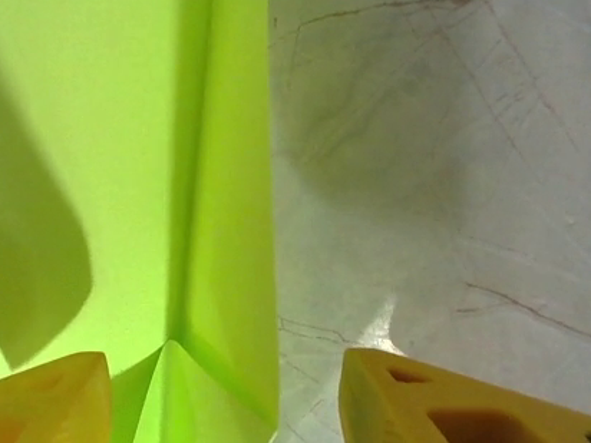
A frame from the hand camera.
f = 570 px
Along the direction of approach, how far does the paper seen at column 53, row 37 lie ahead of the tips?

Roughly 2.0cm.

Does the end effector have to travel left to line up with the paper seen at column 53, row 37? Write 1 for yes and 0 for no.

1

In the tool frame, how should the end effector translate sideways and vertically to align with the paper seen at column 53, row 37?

2.7cm left, 5.2cm up.

